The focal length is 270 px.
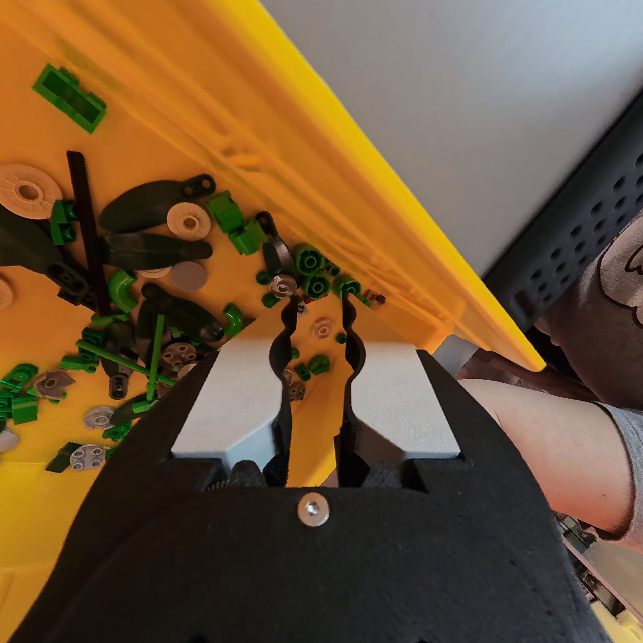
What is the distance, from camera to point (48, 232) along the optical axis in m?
0.10

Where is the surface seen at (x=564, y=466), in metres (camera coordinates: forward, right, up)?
(0.220, 0.198, -0.118)

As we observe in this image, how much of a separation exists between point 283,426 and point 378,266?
0.197ft

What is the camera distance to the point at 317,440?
7.52 inches

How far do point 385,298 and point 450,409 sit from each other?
122mm

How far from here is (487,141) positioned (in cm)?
16.9

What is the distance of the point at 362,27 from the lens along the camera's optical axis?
0.12m

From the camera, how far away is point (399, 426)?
0.226 ft

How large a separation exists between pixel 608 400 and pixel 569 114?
11.73 inches

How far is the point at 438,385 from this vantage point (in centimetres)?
8.0

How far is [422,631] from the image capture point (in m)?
0.04

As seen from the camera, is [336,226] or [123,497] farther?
[336,226]

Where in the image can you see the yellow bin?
(348,215)

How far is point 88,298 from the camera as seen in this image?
119 mm

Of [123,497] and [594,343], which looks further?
[594,343]

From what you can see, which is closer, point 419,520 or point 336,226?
point 419,520

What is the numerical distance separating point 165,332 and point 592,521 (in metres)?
0.35

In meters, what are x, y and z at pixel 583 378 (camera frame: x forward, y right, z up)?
(0.332, 0.322, -0.070)
